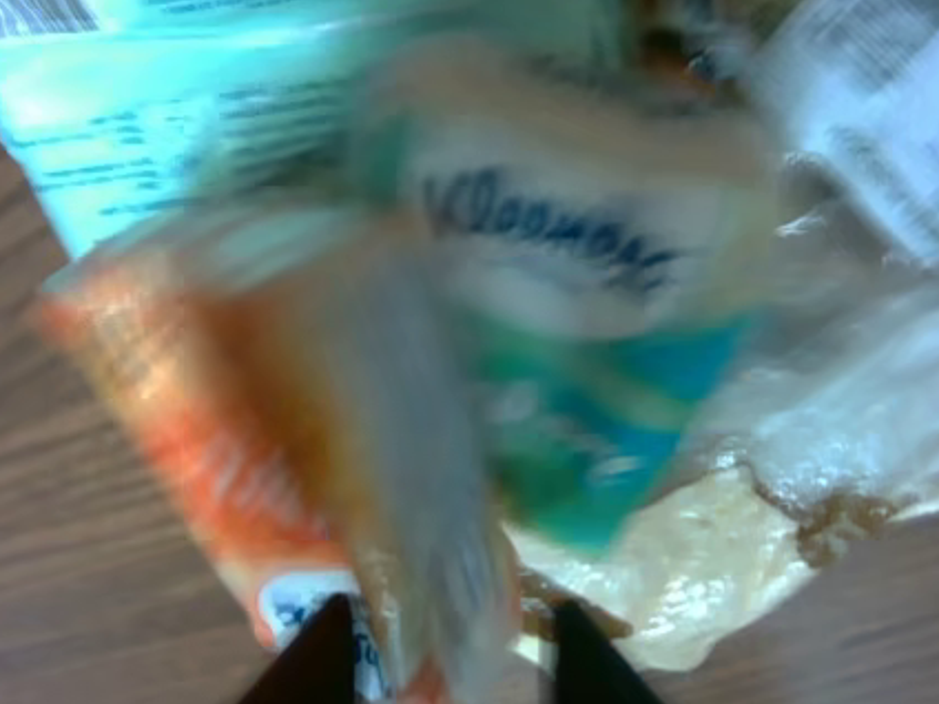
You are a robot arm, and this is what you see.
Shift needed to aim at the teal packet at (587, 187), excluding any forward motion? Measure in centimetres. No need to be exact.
right: 2 centimeters, up: 5 centimeters
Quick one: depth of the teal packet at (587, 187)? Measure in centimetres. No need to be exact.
around 9 centimeters
